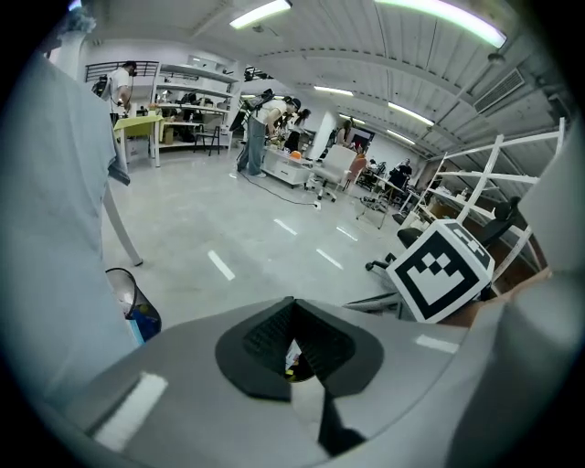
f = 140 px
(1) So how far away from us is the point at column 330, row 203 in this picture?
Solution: approx. 6.9 feet
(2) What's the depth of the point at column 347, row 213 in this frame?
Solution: approx. 6.6 feet
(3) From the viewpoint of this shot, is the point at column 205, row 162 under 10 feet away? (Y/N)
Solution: Y
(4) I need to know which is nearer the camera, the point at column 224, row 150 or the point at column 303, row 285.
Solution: the point at column 303, row 285
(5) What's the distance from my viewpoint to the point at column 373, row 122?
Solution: approx. 12.8 feet
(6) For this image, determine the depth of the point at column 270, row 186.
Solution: approx. 6.3 feet
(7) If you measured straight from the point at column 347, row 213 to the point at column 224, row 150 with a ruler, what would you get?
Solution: approx. 11.5 feet
